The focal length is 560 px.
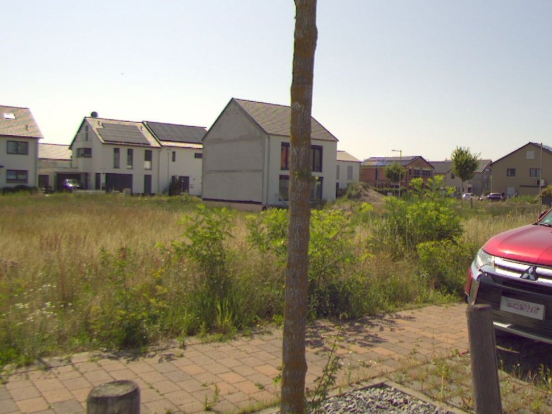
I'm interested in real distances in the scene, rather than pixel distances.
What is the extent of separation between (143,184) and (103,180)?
459cm

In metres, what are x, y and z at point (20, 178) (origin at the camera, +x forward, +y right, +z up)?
(62.48, -26.03, 2.91)

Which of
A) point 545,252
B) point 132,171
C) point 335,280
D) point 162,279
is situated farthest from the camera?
point 132,171

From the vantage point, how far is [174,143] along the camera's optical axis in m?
70.8

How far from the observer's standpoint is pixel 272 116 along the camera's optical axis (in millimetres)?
52951

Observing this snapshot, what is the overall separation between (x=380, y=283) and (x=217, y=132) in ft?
165

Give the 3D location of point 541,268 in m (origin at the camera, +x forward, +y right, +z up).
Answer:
(4.27, 2.12, -0.48)

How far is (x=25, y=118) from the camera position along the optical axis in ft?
216

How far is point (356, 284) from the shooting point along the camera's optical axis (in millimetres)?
7054

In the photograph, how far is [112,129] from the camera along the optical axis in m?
69.1

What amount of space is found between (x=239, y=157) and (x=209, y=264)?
4666 centimetres

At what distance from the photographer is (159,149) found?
230 feet

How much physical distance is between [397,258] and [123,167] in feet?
205

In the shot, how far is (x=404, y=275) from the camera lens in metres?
7.64

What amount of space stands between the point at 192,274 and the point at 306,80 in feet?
13.2

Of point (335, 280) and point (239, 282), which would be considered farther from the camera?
point (335, 280)

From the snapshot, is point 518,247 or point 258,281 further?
point 258,281

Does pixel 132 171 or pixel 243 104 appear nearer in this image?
pixel 243 104

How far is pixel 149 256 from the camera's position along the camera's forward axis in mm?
6407

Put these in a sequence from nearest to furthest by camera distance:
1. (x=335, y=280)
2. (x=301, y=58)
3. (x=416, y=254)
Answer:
(x=301, y=58) < (x=335, y=280) < (x=416, y=254)

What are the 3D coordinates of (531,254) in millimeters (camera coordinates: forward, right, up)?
(4452, 2117, -379)

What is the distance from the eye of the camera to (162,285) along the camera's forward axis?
609 centimetres

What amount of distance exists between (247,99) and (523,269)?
5154cm
